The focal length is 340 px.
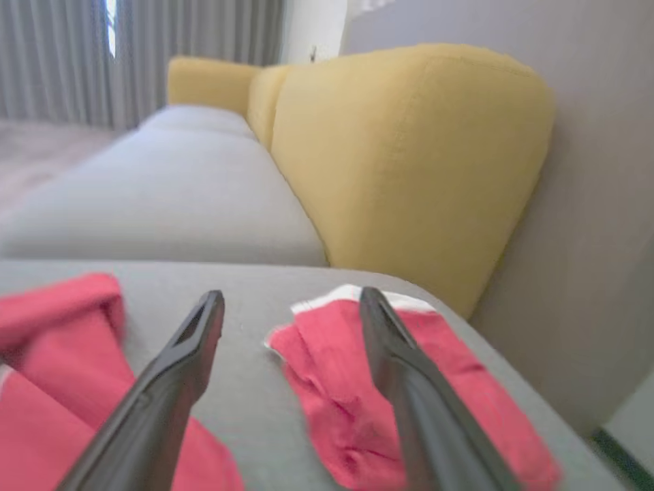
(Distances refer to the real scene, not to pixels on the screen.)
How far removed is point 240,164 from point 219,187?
254 millimetres

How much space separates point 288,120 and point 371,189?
74.1 cm

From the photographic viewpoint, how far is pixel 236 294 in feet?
1.14

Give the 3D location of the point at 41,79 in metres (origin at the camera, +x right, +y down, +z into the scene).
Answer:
(-2.552, -1.509, 2.780)

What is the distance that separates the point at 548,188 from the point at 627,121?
0.436ft

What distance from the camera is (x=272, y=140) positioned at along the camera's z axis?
1.55 metres

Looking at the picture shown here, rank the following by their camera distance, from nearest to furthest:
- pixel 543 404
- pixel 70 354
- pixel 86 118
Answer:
pixel 70 354, pixel 543 404, pixel 86 118

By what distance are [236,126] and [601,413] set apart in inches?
68.76

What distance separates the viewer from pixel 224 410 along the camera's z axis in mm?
212

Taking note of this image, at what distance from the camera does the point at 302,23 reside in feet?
7.92

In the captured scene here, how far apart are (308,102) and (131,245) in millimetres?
662

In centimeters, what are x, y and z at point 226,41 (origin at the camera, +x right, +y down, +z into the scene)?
(-92.3, -186.3, 310.6)

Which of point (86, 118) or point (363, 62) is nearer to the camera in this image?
point (363, 62)

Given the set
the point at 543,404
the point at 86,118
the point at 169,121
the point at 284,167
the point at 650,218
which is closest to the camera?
the point at 543,404

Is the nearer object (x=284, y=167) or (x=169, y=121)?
(x=284, y=167)

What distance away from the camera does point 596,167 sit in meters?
0.54

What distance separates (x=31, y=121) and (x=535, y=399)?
404.0 cm

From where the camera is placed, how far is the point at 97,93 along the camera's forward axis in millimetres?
2953

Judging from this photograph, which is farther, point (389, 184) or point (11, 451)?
point (389, 184)

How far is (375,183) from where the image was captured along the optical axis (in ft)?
1.83

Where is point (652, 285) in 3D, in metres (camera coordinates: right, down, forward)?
(0.441, 0.055, 0.487)

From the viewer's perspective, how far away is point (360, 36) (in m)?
1.47

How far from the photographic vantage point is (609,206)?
1.721 ft
